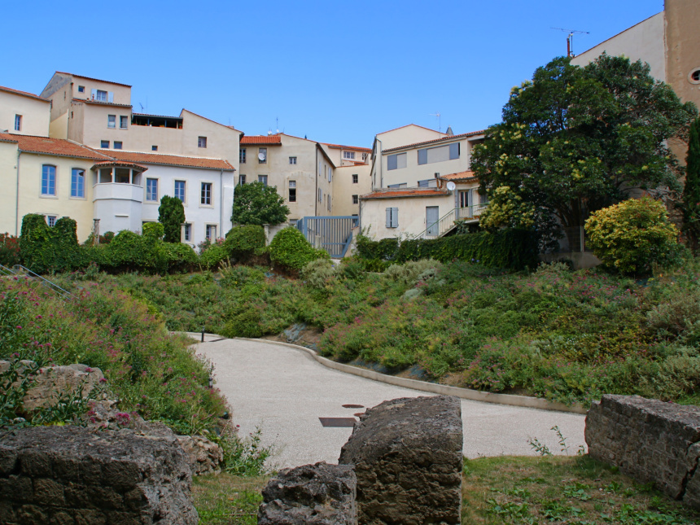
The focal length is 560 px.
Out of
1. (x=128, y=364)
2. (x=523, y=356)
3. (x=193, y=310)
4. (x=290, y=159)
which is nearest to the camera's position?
(x=128, y=364)

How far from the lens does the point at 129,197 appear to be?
37188 mm

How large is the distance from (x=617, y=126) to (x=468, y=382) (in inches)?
512

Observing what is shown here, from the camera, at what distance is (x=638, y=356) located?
11.8 meters

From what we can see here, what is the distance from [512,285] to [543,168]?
4827mm

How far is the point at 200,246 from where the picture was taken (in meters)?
37.5

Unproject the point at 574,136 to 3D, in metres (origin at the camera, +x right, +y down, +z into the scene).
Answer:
(8.35, -4.70, 20.70)

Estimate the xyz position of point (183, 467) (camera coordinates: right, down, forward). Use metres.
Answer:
(-1.13, 1.40, 3.79)

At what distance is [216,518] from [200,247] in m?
34.7

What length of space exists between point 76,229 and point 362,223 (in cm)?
1777

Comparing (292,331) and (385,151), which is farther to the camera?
(385,151)

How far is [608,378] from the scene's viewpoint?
36.8ft

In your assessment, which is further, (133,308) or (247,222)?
(247,222)

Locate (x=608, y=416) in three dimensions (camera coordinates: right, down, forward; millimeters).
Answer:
(2892, 1721, 6223)

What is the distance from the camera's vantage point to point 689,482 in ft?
16.0

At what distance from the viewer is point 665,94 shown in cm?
2120

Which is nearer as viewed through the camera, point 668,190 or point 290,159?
point 668,190

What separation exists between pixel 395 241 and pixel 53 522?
2917cm

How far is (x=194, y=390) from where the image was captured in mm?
8758

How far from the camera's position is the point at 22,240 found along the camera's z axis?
96.6 feet

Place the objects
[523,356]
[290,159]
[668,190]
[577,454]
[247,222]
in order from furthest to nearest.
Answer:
[290,159]
[247,222]
[668,190]
[523,356]
[577,454]

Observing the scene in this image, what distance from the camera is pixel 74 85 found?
53656mm

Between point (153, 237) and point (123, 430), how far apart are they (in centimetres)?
3063
